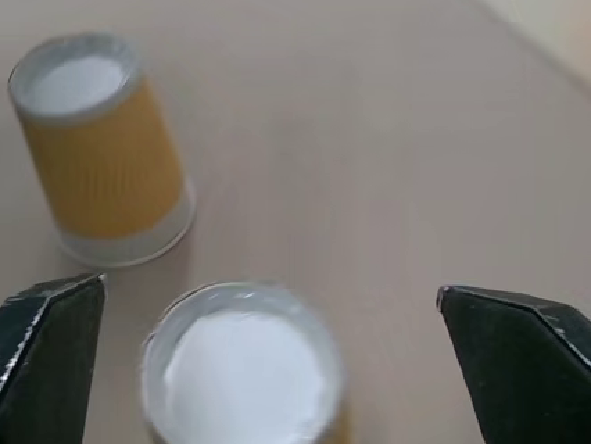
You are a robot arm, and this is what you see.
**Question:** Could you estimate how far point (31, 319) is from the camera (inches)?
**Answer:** 2.6

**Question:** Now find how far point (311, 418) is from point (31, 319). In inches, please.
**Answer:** 3.4

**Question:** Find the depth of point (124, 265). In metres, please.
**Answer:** 0.251

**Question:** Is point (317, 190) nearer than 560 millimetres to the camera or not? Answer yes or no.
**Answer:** yes

